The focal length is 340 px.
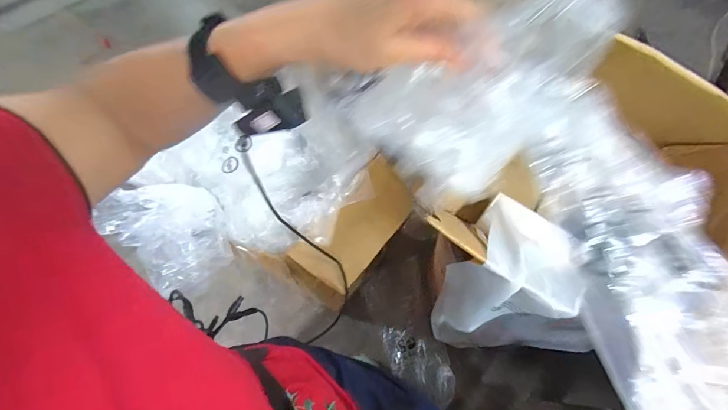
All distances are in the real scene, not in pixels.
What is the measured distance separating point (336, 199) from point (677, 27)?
1.700m

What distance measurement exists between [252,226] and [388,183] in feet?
0.815

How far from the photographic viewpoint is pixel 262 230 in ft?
1.932

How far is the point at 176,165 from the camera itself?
2.000ft

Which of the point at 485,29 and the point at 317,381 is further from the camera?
the point at 317,381

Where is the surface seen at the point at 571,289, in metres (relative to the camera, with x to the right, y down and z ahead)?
(0.305, 0.124, 0.505)

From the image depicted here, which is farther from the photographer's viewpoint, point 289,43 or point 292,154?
point 292,154

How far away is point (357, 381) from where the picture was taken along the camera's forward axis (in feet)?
1.527

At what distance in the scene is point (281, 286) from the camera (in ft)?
3.457

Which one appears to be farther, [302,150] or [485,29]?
[302,150]

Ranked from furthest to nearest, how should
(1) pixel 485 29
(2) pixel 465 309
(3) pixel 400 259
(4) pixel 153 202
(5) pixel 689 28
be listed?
(5) pixel 689 28 > (3) pixel 400 259 > (2) pixel 465 309 > (4) pixel 153 202 > (1) pixel 485 29

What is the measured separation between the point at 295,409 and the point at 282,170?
0.424 meters

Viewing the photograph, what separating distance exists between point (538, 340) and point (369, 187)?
374 mm

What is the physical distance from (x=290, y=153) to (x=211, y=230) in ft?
0.683

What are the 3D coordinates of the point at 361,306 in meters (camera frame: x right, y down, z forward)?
(-0.008, 0.303, 1.021)

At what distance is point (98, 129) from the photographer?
10.09 inches

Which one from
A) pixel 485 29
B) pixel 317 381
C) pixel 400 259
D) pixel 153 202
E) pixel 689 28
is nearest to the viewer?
pixel 485 29

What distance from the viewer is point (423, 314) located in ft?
3.188

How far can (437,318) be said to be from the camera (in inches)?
25.91

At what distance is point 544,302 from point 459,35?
1.328ft

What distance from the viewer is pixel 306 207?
0.567 metres

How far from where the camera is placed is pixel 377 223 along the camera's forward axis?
2.024 feet

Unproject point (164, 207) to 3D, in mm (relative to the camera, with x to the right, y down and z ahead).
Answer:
(-292, 4, 501)
